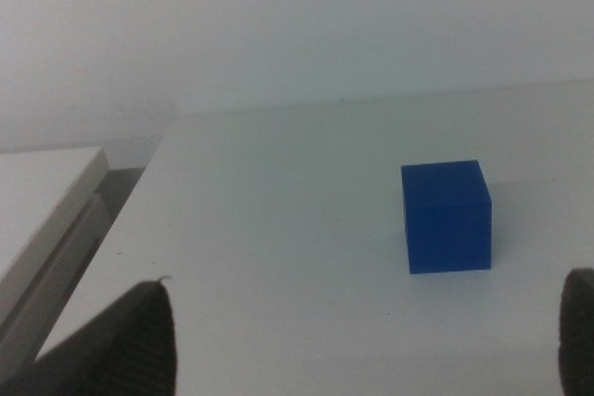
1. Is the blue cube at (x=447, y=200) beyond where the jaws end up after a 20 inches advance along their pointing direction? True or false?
false
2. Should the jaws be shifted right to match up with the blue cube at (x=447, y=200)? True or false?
true
